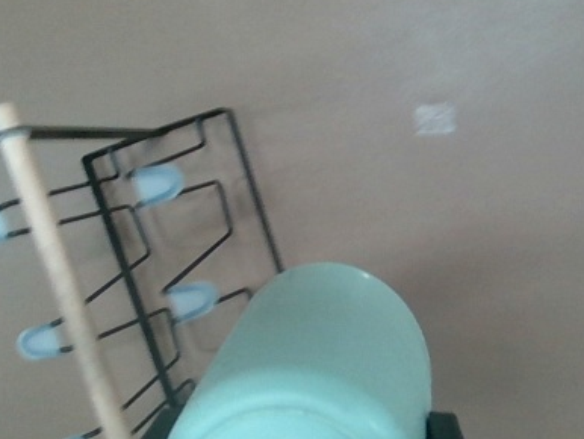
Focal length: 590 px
### Does the holder at (58, 276) lie farther from the camera than the cup at (301, 429)? Yes or no?
Yes.

### What's the distance from my viewpoint to point (283, 38)?
17.7 in.

### point (489, 167) vs point (8, 371), which is further away
Point (8, 371).

### Check: point (2, 199) nearer than 40 in to camera? Yes or no?
Yes.

### What's the front-to-back distance from point (338, 40) to point (24, 415), relative to the camera?
4.6 in.

### How far is point (412, 302) from where the picture was taken?
17.8 in.

### How far do you reckon point (2, 199) is from the cup at (301, 429)?
19.1 in.

